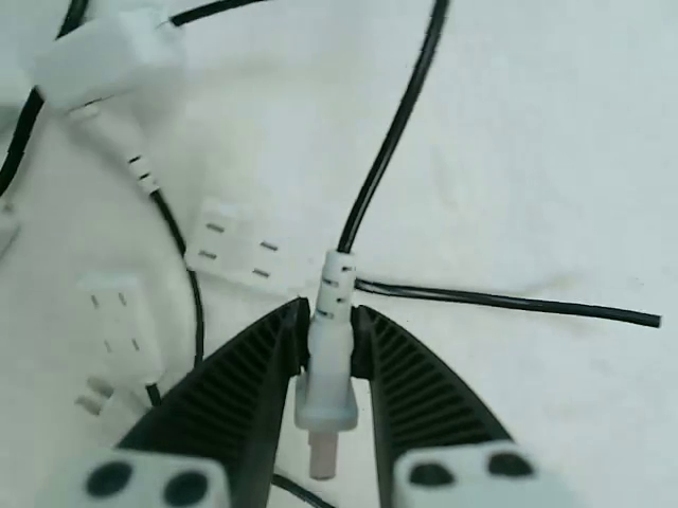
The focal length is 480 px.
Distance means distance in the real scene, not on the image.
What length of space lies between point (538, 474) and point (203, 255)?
0.17m

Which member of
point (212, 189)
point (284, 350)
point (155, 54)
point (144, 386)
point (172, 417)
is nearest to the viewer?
point (172, 417)

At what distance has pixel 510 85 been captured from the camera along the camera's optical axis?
18.4 centimetres

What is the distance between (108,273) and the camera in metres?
0.22

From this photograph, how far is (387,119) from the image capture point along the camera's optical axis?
19.1 centimetres

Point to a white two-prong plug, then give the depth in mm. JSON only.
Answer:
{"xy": [325, 369], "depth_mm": 124}

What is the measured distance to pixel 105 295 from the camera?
226 millimetres

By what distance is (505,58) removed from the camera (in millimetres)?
181

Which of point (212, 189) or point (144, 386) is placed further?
point (144, 386)

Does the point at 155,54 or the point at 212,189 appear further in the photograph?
the point at 212,189

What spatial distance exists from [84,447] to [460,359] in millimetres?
202

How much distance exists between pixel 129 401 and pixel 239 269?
0.10 meters

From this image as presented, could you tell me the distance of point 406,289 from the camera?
210 mm

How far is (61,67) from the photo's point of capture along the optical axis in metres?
0.20

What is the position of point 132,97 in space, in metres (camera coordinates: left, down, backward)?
(0.081, -0.061, -0.196)

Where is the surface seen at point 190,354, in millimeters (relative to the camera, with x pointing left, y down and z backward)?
(69, 51, -232)

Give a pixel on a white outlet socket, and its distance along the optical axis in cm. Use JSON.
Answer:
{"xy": [236, 246], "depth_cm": 21.2}

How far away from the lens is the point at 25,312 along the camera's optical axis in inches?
9.18

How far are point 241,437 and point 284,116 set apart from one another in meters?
0.14
